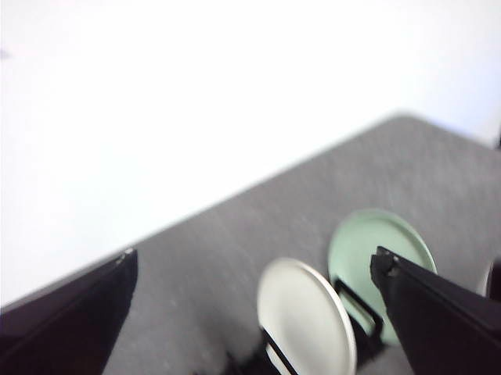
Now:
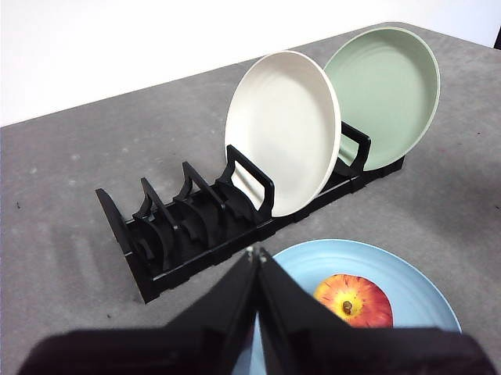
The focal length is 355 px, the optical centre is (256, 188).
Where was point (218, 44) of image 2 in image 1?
[244, 173]
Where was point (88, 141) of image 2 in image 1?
[141, 293]
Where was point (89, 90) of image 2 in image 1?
[137, 232]
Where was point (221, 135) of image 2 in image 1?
[253, 282]
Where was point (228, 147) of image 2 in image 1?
[262, 331]
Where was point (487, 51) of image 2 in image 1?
[492, 155]
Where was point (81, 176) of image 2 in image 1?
[141, 338]
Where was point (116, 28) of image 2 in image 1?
[158, 183]
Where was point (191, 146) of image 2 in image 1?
[228, 297]
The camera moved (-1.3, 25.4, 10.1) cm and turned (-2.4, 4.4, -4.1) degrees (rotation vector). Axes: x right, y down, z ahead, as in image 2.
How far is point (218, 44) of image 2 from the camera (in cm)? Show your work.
In image 1: (244, 173)
Lens distortion: small
Without the rotation = (244, 173) rotated by (2.4, -4.4, 4.1) degrees = (218, 156)
Disparity in y = 156 - 44 = 112 px
Pixels from centre = 156 - 188 = -32 px
Depth = (focal length * move down - pixels from centre * move ahead) / disparity = (355 * 25.4 - (-32) * 10.1) / 112 = (9017 - (-323.2)) / 112 = 9340.2 / 112 = 83.4 cm
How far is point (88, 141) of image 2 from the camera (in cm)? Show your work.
In image 1: (141, 293)
Lens distortion: small
Without the rotation = (141, 293) rotated by (2.4, -4.4, 4.1) degrees = (105, 270)
Disparity in y = 270 - 141 = 129 px
Pixels from centre = 270 - 188 = 82 px
Depth = (focal length * move down - pixels from centre * move ahead) / disparity = (355 * 25.4 - 82 * 10.1) / 129 = (9017 - 828.2) / 129 = 8188.8 / 129 = 63.5 cm
